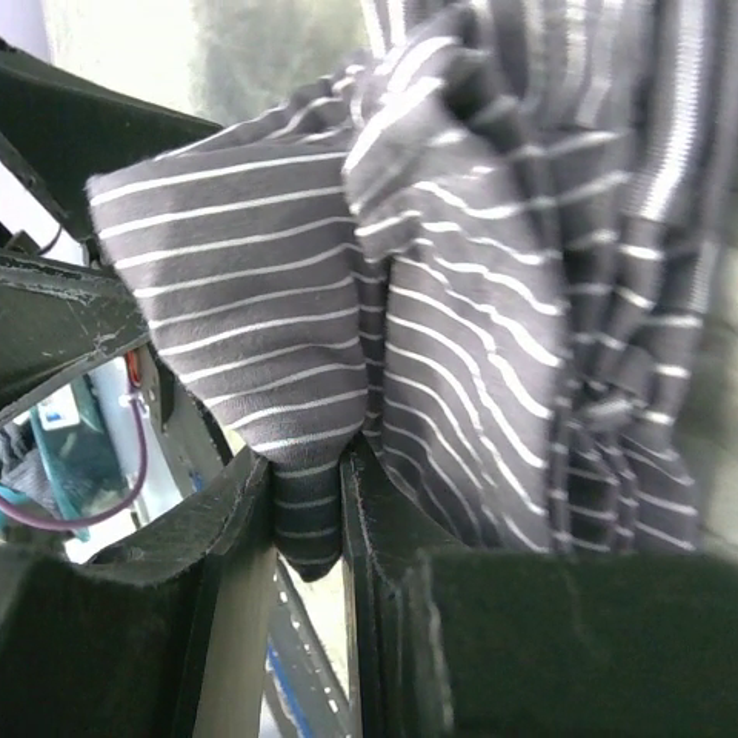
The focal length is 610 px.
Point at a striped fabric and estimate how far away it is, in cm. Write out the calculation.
Pixel: (446, 257)
Opposite edges: (132, 289), (706, 289)
Size in pixels = 706 - 132 = 574 px
Actual size ≈ 9.1 cm
Distance = focal length × actual size / size in pixels = 610 × 9.1 / 574 = 9.7 cm
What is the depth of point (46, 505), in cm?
81.3
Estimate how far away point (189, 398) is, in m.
0.369
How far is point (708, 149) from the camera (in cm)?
7.7
